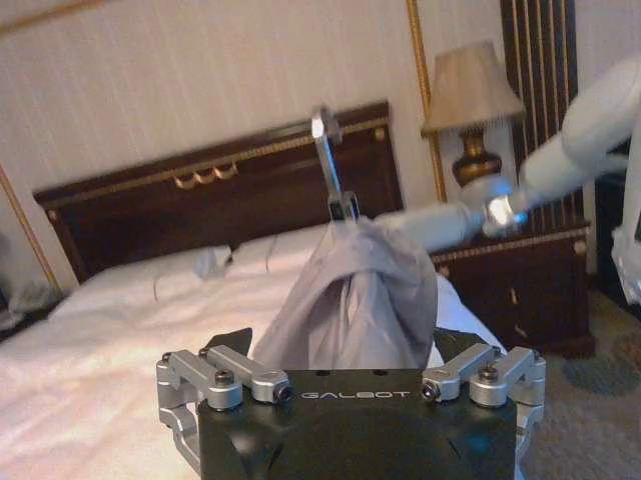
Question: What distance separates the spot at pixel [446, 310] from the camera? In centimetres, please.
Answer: 107 centimetres

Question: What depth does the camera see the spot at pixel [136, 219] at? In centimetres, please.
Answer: 216 centimetres

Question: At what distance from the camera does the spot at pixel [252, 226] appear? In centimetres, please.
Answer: 211 centimetres

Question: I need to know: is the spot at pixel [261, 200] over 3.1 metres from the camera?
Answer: no

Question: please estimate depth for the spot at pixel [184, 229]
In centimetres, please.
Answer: 215 centimetres

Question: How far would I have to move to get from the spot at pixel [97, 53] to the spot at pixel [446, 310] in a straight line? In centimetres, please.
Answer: 205 centimetres

